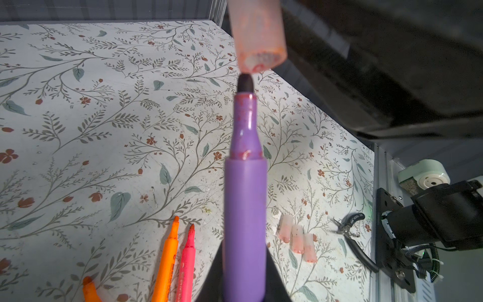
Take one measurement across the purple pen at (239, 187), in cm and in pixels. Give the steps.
Actual size ≈ 1.4 cm
Edges: (224, 187), (266, 188)
Size in pixels = sqrt((266 - 224)^2 + (188 - 187)^2) = 42 px
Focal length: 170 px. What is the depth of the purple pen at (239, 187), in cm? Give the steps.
Depth = focal length * actual size / size in pixels = 170 * 1.4 / 42 = 5.7 cm
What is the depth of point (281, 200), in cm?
29.7
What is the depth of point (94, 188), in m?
0.202
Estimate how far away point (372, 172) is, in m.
0.462
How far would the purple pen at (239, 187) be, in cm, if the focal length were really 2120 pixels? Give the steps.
Depth = focal length * actual size / size in pixels = 2120 * 1.4 / 42 = 70.7 cm
